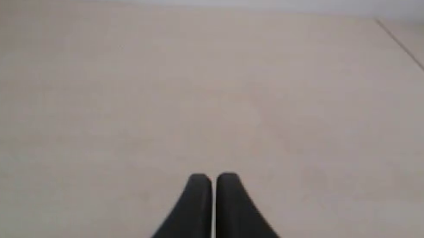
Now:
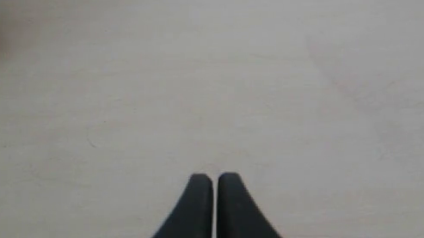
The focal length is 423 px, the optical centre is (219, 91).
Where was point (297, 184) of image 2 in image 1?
hidden
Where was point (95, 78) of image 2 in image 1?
[30, 91]
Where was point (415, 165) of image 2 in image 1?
[336, 214]
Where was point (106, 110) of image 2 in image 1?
[37, 126]
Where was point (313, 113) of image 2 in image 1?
[248, 154]
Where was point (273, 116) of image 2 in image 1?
[209, 152]
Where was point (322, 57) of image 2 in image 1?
[261, 100]
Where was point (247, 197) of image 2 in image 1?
on the gripper
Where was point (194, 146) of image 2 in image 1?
[127, 174]
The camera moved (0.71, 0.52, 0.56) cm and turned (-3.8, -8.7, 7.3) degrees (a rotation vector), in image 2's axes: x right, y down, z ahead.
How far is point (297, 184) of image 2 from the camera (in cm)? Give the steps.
In image 1: hidden, so can't triangulate
Estimated depth ≈ 31.8 cm
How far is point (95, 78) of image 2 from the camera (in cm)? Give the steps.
In image 1: (30, 91)
Lens distortion: small
With the camera's turn undone = (30, 91) rotated by (3.8, 8.7, -7.3) degrees = (102, 83)
Parallax in x = 102 - 95 = 7 px, too small to triangulate
Estimated depth ≈ 46.2 cm
